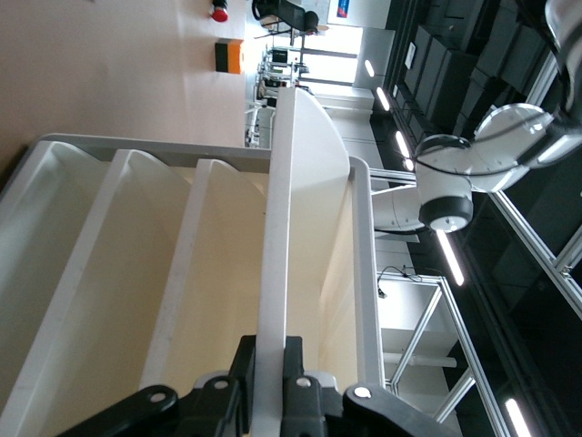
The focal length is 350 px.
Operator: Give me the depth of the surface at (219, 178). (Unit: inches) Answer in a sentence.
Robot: Along the camera's viewing axis, the surface at (219, 178) is 10.7 in out.
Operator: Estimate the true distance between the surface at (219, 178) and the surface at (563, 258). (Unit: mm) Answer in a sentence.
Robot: In the real scene, the surface at (219, 178) and the surface at (563, 258) are separated by 1266 mm, point to point.
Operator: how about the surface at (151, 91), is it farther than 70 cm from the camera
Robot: no
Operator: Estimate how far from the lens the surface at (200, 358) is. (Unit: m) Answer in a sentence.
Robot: From the viewpoint of this photo, the surface at (200, 358) is 0.257 m away.
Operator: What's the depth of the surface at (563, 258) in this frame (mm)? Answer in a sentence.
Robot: The camera sees the surface at (563, 258) at a depth of 1123 mm.
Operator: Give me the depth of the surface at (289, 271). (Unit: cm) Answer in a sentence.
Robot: In camera coordinates, the surface at (289, 271) has a depth of 35.8 cm.
